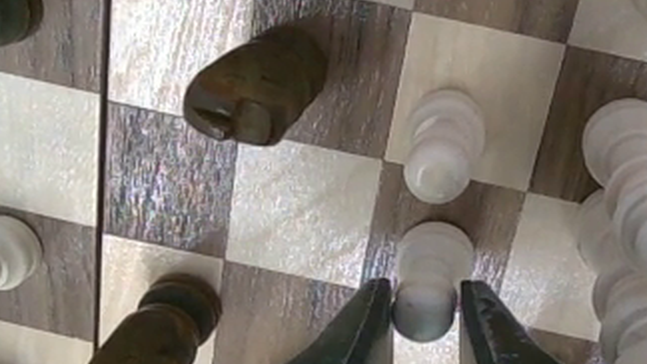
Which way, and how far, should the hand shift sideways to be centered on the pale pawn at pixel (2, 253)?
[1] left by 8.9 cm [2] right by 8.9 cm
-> 1
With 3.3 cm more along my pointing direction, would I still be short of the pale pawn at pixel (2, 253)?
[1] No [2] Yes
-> 1
